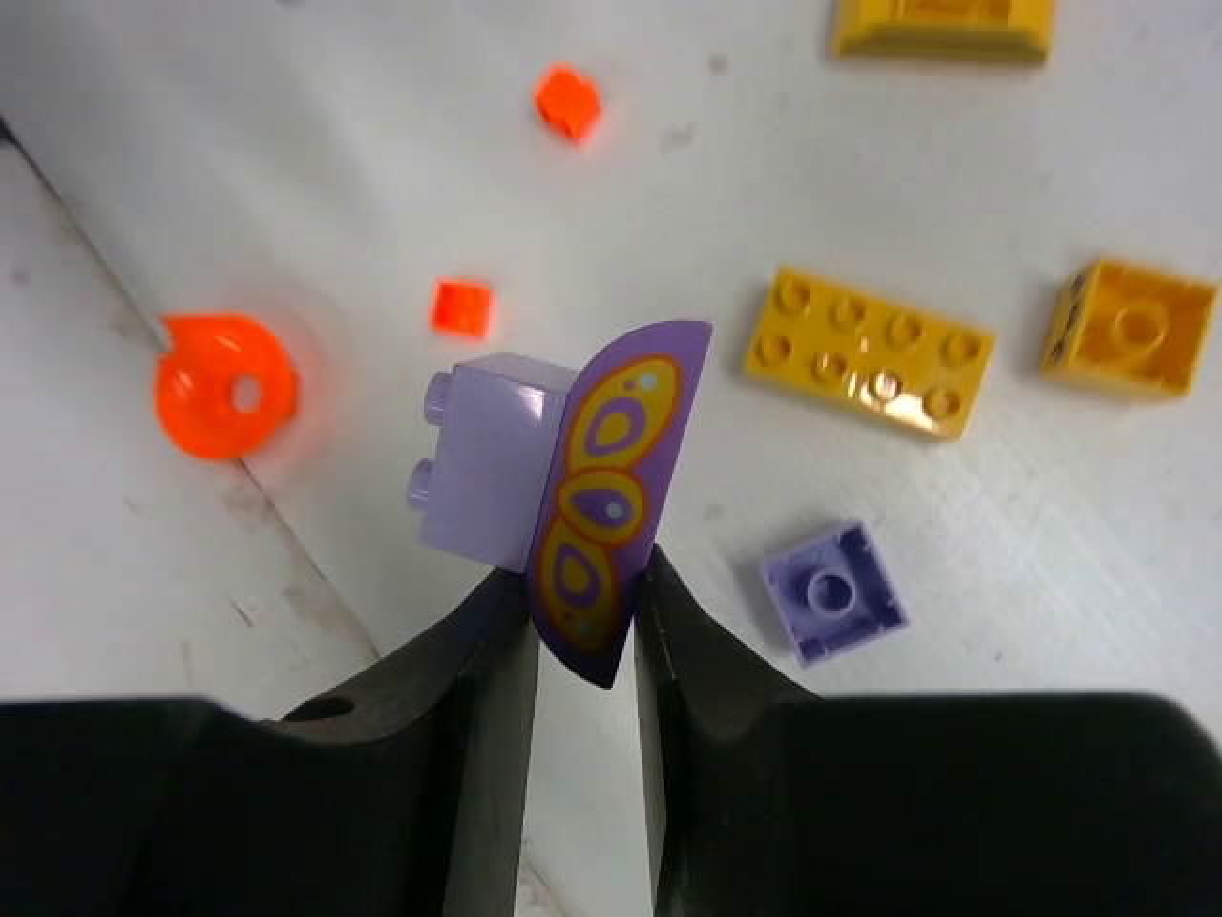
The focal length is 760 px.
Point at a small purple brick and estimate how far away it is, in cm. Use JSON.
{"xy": [829, 587], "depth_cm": 21.3}
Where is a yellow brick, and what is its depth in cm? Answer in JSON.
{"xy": [902, 363], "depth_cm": 21.2}
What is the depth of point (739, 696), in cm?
7.6
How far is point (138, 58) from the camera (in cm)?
27.1
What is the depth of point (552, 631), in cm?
12.7
